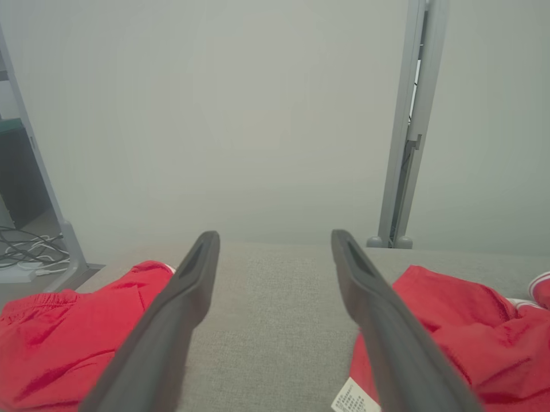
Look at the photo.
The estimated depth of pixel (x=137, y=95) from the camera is 0.665 meters.
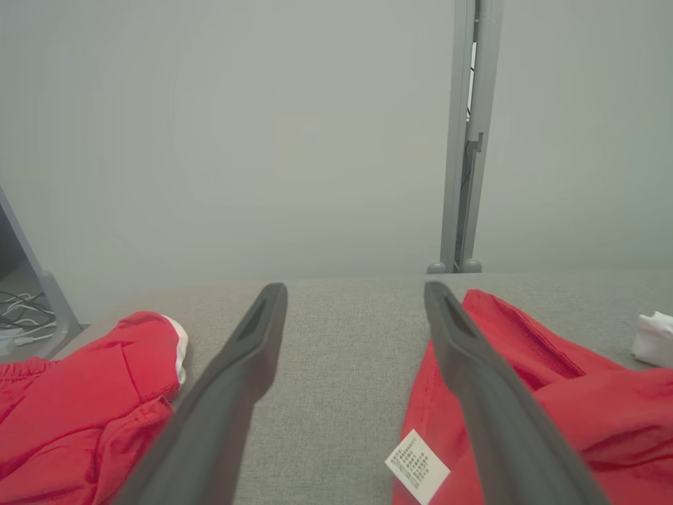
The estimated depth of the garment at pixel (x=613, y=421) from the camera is 0.179 meters.
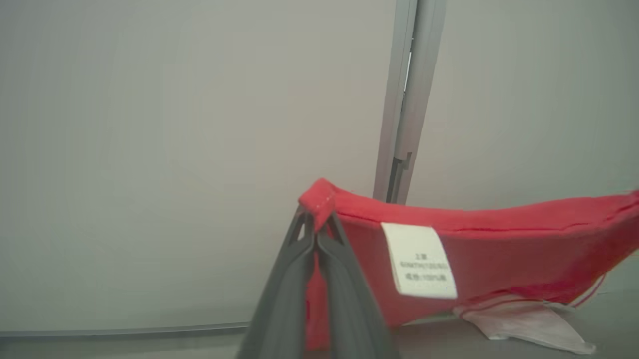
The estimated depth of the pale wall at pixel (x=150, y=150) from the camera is 0.362 meters.
